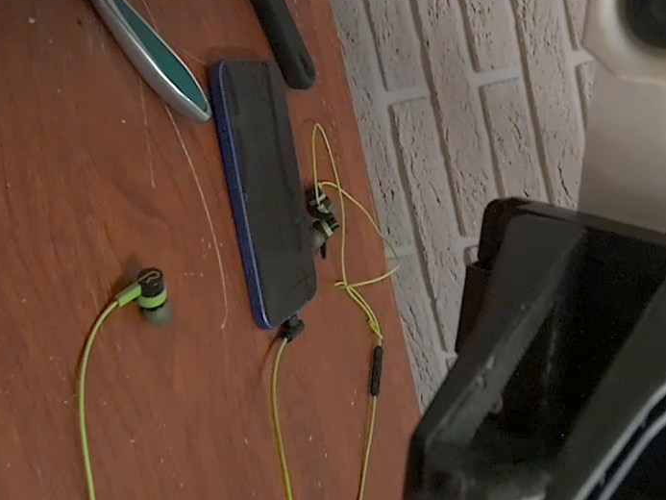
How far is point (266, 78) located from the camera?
1.297 feet

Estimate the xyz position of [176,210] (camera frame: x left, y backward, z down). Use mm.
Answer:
(71, -330, -20)

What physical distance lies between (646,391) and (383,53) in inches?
20.20

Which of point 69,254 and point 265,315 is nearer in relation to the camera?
point 69,254

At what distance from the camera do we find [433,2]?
22.35 inches

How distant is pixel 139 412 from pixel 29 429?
52 millimetres

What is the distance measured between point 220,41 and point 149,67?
0.260 ft

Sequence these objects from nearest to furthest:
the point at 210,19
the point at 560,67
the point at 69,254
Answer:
the point at 69,254 < the point at 210,19 < the point at 560,67

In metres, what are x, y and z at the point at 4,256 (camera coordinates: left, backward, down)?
(0.109, -0.249, -0.001)

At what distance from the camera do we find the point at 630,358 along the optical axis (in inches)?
5.30

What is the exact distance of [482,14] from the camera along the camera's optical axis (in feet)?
1.82

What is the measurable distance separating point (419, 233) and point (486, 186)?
8.3cm

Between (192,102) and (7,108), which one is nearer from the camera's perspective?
(7,108)

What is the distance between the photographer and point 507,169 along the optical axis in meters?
0.59

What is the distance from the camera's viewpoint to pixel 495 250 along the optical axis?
0.579 feet

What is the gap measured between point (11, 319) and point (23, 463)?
44mm

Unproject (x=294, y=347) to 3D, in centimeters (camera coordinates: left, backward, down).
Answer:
(1.9, -41.8, 5.3)

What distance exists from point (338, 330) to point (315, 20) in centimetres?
22.4

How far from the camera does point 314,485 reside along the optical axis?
1.392 ft

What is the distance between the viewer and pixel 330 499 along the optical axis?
17.23 inches

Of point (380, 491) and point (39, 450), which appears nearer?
point (39, 450)

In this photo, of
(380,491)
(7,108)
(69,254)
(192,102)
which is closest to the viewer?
(7,108)

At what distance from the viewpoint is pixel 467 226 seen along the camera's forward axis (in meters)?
0.62
